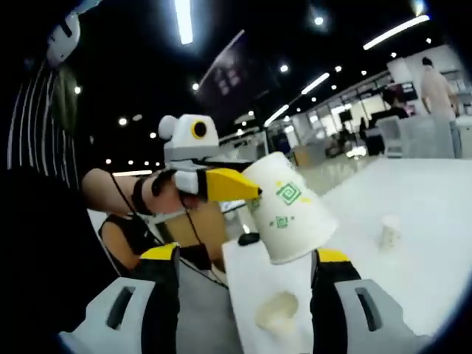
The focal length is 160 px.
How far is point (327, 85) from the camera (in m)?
4.12
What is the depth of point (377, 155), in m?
3.06
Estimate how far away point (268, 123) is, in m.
5.69
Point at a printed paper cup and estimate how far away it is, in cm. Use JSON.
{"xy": [287, 209], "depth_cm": 11.3}
